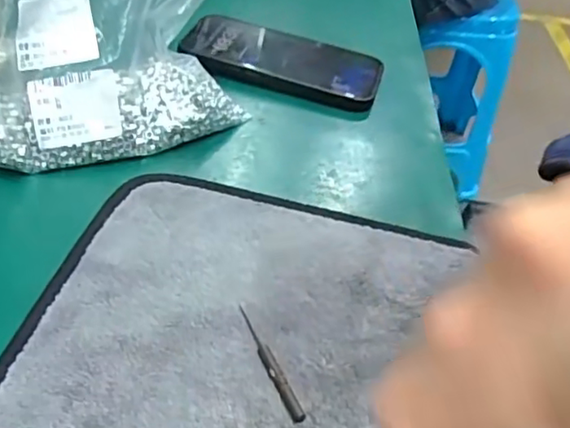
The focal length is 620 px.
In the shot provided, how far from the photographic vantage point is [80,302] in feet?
0.93

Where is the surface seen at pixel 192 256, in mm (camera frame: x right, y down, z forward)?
(-48, 22, 319)

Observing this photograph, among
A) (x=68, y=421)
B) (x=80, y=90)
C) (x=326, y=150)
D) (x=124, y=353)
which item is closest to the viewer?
(x=68, y=421)

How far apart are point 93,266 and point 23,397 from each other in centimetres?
7.5

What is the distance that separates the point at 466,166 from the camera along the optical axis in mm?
1528

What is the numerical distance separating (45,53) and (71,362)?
0.18 m

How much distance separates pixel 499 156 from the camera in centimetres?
207.4

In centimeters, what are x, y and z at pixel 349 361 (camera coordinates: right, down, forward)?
(2.6, 6.4, 29.2)

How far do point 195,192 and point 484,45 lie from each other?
1.19m

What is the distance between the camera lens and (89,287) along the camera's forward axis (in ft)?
0.95

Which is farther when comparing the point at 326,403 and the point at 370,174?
the point at 370,174

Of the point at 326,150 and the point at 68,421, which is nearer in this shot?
the point at 68,421

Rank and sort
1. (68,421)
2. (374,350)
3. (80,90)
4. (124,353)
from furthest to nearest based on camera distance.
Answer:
(80,90), (374,350), (124,353), (68,421)

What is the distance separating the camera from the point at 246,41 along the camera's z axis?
18.85 inches

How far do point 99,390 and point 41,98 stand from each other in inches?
6.67

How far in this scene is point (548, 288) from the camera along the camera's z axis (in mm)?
98

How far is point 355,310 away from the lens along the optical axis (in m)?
0.32

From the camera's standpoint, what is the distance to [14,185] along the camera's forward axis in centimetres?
34.0

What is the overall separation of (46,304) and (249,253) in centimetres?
10.7

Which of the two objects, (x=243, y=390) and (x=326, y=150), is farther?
(x=326, y=150)

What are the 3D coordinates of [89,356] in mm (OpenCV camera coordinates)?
(-84, 62, 263)

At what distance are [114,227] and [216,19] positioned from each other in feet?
0.77

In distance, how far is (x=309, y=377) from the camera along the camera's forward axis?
282mm
